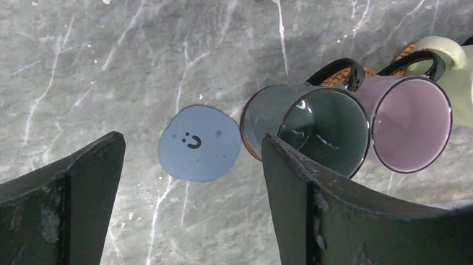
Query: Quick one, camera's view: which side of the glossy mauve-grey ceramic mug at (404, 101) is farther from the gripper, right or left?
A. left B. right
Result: B
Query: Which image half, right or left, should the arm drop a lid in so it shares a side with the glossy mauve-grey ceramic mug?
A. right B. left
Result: A
